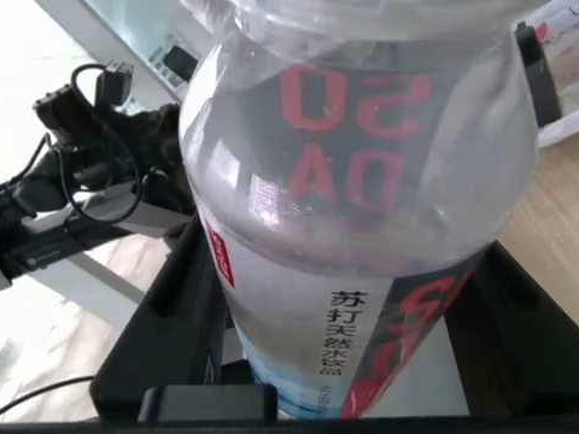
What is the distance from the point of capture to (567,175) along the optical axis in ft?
1.63

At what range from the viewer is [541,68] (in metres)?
0.50

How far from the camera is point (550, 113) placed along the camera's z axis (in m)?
0.52

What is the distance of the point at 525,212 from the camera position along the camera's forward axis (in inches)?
19.51

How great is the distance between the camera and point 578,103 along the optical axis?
561 millimetres

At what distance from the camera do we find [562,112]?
0.56m

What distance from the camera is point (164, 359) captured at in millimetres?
72
